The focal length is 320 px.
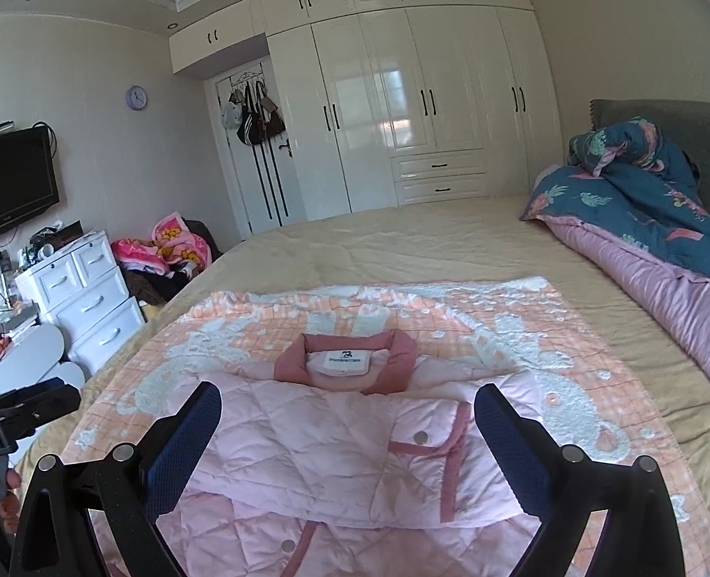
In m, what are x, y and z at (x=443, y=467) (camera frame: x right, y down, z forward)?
(0.087, 0.173, 0.261)

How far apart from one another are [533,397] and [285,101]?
274.4 centimetres

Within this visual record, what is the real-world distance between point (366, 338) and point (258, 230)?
320.5 centimetres

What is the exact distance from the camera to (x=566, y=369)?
0.405 meters

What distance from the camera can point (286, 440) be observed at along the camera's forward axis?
0.317 metres

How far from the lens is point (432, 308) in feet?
2.101

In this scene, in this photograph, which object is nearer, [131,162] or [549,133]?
[131,162]

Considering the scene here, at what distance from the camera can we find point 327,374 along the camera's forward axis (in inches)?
19.45

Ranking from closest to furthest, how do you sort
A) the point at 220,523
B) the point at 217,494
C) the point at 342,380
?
the point at 220,523 → the point at 217,494 → the point at 342,380

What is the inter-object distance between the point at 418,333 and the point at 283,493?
1.304 ft

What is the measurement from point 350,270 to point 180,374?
0.575 m

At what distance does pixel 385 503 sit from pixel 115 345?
1.652 meters

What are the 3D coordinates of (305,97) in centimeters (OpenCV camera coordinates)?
(-40.2, -161.2, 226.6)

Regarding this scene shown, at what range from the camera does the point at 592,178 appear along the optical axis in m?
0.880

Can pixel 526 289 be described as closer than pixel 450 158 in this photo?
Yes

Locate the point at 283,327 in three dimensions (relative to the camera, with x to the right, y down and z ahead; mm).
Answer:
(-161, 87, 692)

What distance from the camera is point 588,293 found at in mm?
596

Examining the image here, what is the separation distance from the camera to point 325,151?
2.471 metres

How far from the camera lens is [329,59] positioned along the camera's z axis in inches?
82.49

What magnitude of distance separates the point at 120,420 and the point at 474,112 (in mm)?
2827

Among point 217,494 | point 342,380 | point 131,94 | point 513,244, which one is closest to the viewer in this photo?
point 217,494

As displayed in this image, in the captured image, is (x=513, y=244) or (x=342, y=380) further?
(x=513, y=244)

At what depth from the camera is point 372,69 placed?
6.917 feet
